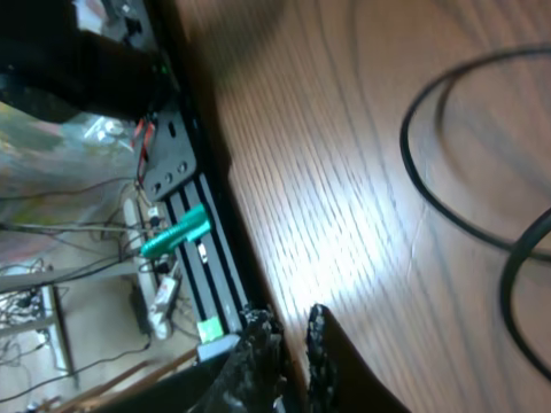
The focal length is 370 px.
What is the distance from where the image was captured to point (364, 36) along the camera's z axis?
0.25 m

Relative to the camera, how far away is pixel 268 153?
0.952ft

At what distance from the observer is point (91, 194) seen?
5.350 feet

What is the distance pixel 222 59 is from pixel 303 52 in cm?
8.2

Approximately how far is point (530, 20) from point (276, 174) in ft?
0.59

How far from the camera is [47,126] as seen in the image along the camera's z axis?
3.984 feet

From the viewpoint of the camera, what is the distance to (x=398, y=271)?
9.10 inches

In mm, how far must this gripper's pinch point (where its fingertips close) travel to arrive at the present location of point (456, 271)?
156

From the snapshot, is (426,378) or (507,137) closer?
(507,137)

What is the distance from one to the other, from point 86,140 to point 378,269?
136.4 cm

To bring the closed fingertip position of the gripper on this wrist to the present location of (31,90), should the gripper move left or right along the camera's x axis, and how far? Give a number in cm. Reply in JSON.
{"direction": "left", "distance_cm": 16.3}

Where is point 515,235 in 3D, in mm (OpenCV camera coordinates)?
(128, 16, 195)

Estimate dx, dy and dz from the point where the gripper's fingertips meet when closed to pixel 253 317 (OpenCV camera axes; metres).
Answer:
(-0.017, 0.047, 0.179)

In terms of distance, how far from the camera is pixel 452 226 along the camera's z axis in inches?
8.40

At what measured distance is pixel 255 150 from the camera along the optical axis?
0.977 feet

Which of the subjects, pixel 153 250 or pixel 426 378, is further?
pixel 153 250

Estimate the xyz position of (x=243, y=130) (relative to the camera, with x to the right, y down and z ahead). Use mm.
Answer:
(-26, -62, 305)

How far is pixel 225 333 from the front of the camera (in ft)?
0.94

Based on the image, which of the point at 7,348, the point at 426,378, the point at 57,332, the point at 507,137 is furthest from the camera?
the point at 7,348

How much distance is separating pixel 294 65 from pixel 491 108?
13.9cm

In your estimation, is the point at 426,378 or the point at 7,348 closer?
the point at 426,378

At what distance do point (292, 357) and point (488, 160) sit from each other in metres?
0.19

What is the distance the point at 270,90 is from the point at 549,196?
197 mm

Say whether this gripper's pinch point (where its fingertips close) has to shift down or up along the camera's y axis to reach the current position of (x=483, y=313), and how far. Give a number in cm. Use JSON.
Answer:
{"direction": "down", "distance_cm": 2.5}

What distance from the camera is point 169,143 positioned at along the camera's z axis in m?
0.32

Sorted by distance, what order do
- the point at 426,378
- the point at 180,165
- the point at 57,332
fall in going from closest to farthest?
the point at 426,378, the point at 180,165, the point at 57,332

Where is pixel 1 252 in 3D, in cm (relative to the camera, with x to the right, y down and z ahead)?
(-125.2, 21.3, 170.4)
